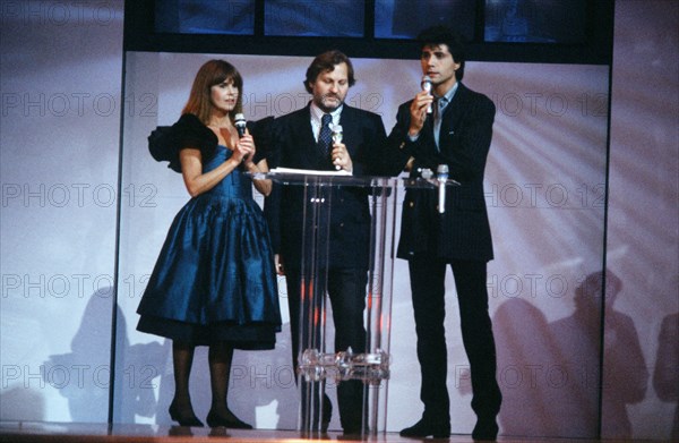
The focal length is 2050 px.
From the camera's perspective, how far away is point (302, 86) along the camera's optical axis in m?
12.6

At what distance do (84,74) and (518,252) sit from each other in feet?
9.44

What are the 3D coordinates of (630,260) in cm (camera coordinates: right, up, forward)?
(174, -23, 1229)

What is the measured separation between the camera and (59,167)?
12.6 m

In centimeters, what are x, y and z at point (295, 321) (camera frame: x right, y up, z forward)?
(-22, -50, 1030)

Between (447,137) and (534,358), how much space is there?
1.58 meters

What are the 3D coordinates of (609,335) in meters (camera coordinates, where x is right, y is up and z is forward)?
(1.61, -0.68, 12.21)

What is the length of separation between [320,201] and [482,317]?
2.79 meters

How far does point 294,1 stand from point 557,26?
1.65 meters

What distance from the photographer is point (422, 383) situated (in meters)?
11.6

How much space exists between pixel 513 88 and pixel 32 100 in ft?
9.72

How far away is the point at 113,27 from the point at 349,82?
210 cm

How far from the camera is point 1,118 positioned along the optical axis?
41.6 ft

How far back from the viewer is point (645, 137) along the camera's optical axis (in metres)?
12.4

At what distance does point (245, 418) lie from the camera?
40.3 feet

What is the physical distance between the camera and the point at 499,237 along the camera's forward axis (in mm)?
12422

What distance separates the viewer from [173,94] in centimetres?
1255

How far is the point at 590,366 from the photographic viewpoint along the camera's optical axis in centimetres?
1230
